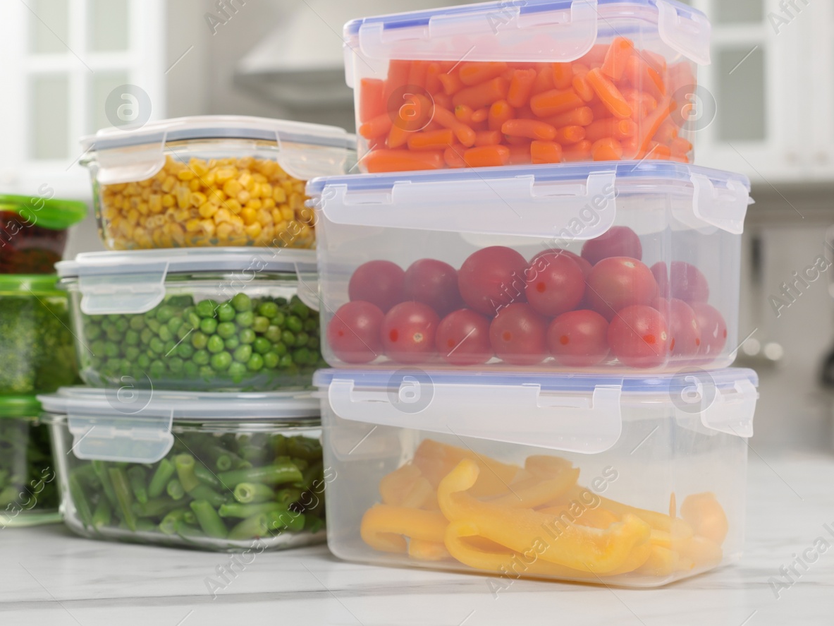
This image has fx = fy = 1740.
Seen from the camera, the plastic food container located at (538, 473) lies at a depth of 81 cm.
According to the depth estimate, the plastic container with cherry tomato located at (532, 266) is 81 cm from the camera.
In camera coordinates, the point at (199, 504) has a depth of 88 cm.
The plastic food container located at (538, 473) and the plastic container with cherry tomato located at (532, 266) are 10 cm apart.
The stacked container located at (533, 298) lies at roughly 81 cm from the camera.
